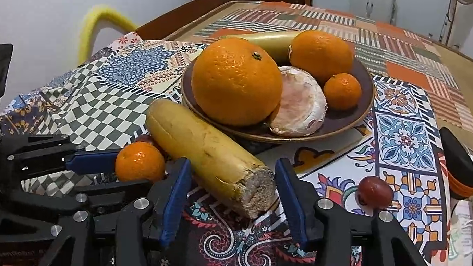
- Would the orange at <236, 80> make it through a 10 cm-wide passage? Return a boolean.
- True
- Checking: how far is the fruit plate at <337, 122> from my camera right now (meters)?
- 0.146 m
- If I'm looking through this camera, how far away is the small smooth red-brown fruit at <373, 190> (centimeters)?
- 10.9 cm
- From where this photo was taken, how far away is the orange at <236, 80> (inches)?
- 5.1 in
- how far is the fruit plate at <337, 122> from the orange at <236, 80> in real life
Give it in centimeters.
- 8.3 cm
